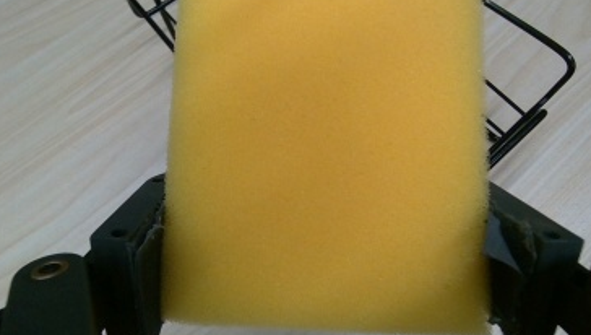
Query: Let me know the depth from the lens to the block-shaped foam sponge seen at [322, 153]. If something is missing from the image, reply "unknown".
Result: about 7.5 cm
